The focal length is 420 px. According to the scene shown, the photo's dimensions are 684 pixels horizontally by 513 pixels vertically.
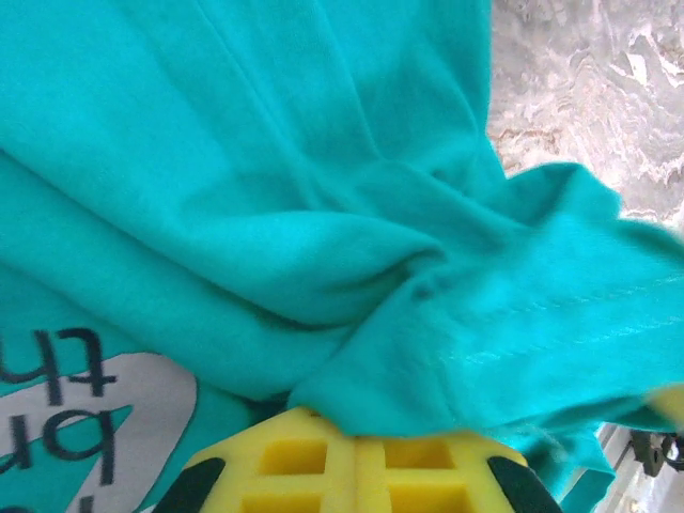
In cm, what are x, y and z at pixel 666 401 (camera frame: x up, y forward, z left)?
(-2.7, 7.9, -6.1)

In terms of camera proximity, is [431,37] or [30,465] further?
[431,37]

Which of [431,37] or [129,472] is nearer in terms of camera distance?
[129,472]

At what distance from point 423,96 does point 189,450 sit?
0.12 meters

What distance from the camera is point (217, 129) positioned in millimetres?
93

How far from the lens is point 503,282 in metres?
0.07

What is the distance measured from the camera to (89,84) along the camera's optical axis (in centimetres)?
7.4

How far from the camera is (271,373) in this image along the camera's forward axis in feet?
0.30

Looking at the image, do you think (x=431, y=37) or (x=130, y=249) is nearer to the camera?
(x=130, y=249)

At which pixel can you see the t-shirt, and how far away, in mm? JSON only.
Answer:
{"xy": [267, 161], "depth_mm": 100}

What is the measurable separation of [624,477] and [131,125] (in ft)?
1.24

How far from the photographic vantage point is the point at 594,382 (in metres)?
0.07

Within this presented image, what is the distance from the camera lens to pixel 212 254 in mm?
82

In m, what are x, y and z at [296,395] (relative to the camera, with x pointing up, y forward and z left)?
(-0.028, 0.085, 0.010)

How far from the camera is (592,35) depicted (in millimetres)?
252

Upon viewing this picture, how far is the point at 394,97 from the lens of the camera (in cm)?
13.5

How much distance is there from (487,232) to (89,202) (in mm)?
92

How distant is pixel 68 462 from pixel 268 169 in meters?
0.08
